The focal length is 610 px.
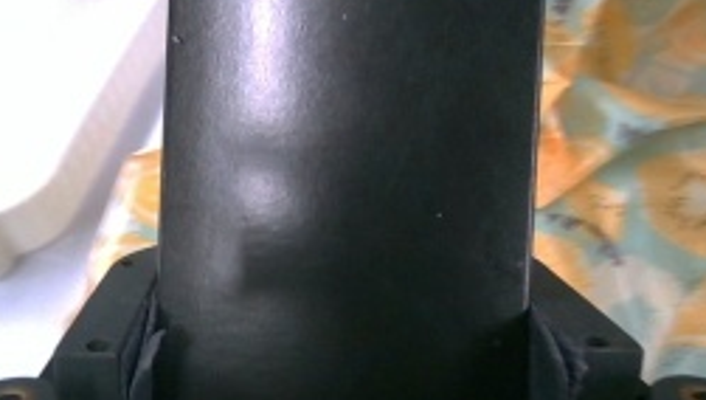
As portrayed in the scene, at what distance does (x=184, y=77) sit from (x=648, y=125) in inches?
8.64

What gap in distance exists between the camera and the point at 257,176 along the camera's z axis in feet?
0.257

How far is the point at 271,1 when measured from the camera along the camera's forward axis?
0.080 metres

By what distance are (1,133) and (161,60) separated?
75 millimetres

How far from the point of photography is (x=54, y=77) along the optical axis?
9.94 inches

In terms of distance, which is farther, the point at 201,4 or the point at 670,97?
the point at 670,97

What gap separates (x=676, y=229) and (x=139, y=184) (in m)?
0.194

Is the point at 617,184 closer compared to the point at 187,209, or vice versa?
the point at 187,209

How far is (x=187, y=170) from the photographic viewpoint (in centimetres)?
8.1

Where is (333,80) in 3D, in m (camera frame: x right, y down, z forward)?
(-0.003, -0.015, 0.078)

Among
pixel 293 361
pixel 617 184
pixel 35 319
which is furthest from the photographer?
pixel 617 184

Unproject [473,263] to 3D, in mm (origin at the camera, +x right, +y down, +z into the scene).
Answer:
(14, 8, 77)

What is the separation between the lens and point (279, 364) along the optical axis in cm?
7.5

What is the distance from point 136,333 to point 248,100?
1.33 inches

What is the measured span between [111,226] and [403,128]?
14.8 cm

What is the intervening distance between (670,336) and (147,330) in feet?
0.641

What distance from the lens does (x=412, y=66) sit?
7.9 cm

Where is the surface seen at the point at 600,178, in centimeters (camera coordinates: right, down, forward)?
(9.3, -0.7, 25.1)

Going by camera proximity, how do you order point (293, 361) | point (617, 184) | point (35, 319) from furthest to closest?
point (617, 184) → point (35, 319) → point (293, 361)

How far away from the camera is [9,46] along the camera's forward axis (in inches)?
10.13

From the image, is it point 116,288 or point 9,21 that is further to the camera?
point 9,21

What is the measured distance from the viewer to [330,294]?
75 mm

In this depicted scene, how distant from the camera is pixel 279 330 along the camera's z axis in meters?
0.075
